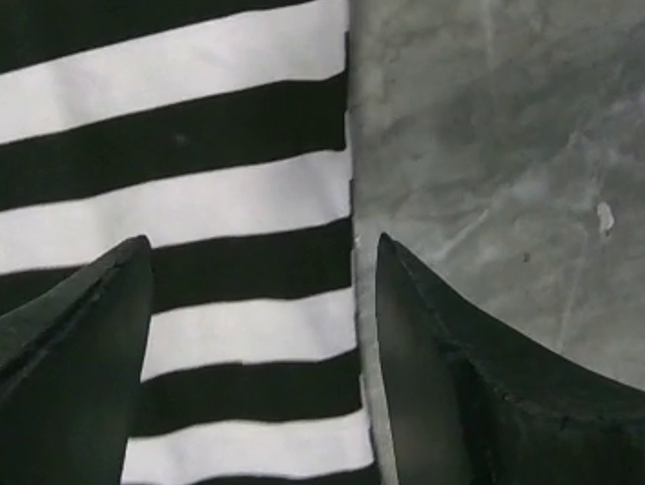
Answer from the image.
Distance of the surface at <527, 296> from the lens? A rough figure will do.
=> Somewhere near 8 in.
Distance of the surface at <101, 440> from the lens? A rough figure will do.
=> Somewhere near 4 in.
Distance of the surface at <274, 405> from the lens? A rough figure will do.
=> Somewhere near 8 in.
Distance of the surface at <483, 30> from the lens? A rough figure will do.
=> Somewhere near 7 in.
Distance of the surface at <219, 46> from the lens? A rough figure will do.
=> Somewhere near 7 in.
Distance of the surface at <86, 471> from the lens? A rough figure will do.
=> Somewhere near 4 in.
